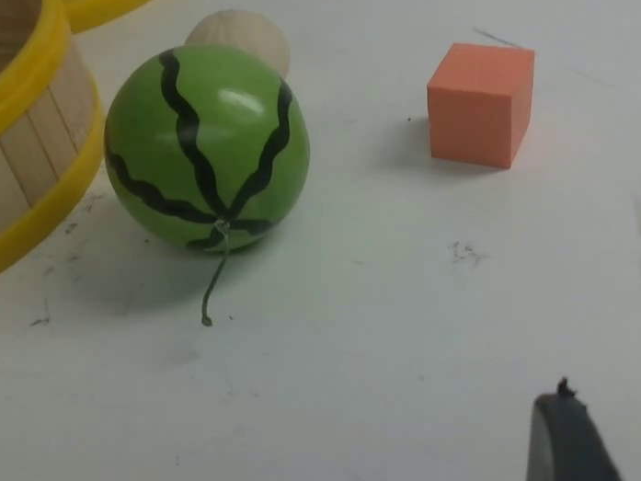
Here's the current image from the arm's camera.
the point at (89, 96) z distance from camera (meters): 0.380
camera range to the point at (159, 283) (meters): 0.317
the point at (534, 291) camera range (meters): 0.279
